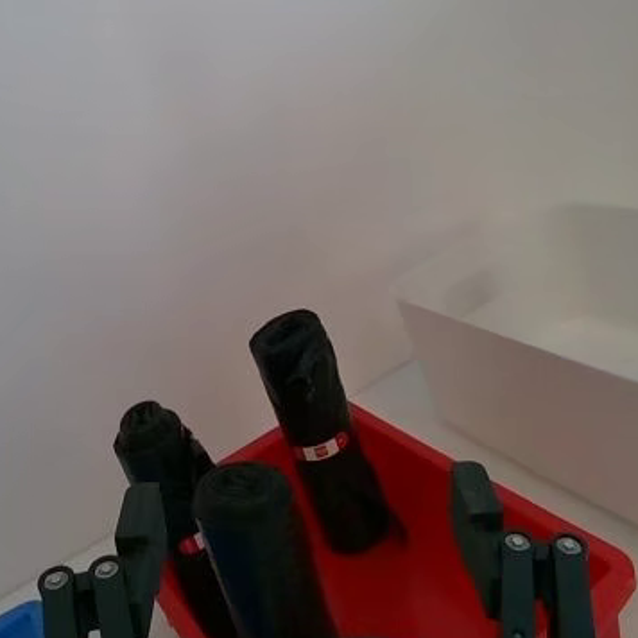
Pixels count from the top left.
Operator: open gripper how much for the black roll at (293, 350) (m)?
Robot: Roughly 0.039 metres.
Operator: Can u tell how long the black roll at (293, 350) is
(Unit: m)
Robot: 0.155 metres.
